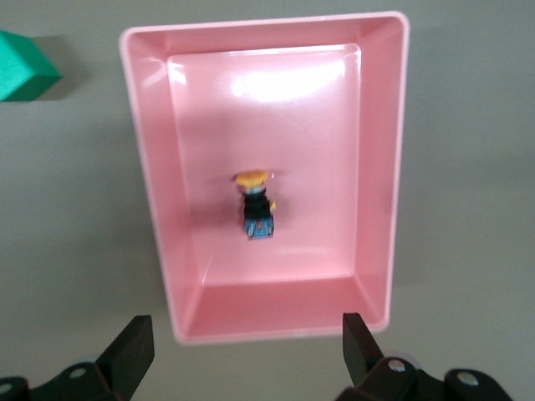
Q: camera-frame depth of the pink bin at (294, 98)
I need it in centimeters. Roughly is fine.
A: 37
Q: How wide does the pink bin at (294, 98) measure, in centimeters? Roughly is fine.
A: 24
